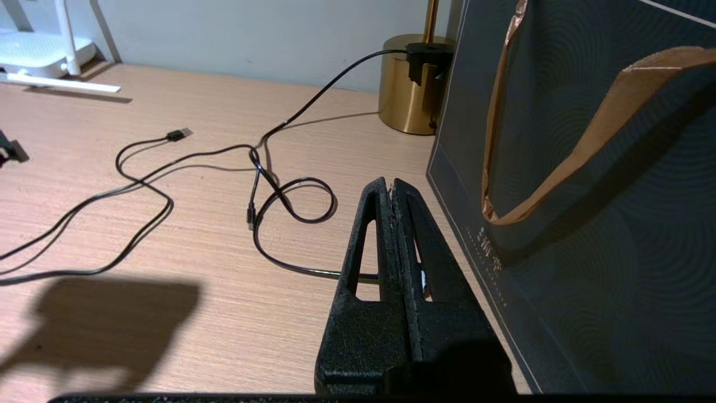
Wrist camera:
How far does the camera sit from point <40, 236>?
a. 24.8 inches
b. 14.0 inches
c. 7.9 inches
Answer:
b.
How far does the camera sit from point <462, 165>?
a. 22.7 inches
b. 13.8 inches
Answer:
b.
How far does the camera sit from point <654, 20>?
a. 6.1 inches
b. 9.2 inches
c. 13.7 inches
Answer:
a.
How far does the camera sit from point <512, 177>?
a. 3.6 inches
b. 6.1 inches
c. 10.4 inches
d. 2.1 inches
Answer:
c.
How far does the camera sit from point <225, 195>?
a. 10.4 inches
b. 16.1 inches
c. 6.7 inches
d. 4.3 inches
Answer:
b.
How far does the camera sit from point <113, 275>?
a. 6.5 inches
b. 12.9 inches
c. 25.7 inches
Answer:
b.
